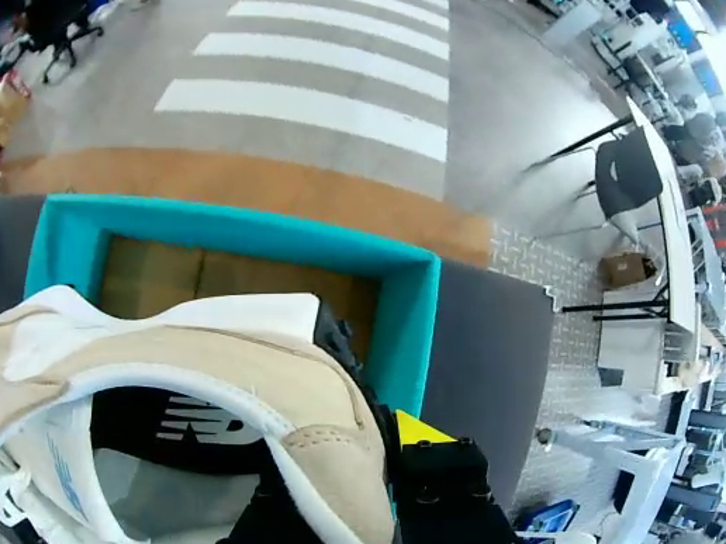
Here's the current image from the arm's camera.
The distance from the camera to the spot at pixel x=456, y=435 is 356 mm.
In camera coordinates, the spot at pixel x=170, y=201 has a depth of 181 mm.
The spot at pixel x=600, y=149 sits 1041 mm from the camera.
